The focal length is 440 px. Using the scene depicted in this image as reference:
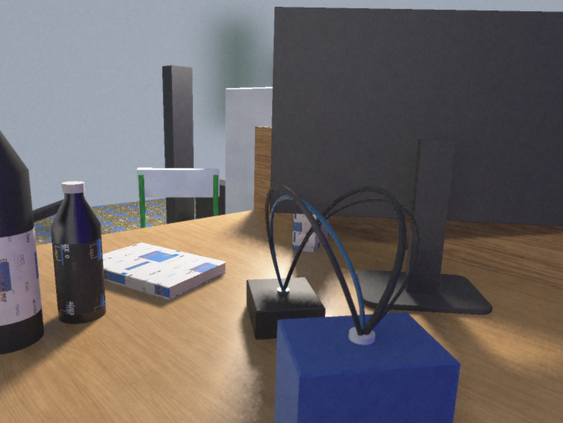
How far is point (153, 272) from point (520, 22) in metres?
0.75

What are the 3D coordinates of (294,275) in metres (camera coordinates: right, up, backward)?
(0.027, -0.128, -0.893)

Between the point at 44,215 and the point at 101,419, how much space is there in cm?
49.7

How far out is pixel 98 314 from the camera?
683mm

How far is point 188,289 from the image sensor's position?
2.638ft

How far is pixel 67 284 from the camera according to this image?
0.65 metres

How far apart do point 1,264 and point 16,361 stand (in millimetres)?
124

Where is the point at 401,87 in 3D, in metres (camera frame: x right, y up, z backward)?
(0.201, 0.208, -0.744)

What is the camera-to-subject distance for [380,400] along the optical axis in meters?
0.32

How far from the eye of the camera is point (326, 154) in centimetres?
77.8

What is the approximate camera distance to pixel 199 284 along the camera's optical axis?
82.6cm

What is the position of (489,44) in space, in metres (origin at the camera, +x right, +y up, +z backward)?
(0.338, 0.271, -0.718)

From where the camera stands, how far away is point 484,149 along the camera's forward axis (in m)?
0.75

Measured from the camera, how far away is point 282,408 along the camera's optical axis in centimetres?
36.5

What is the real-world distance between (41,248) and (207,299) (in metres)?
0.50

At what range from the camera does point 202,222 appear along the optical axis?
4.253 feet

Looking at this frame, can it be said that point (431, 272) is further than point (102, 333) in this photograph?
Yes

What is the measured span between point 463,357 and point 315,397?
1.223 feet

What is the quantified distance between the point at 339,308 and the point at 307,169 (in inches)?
9.70
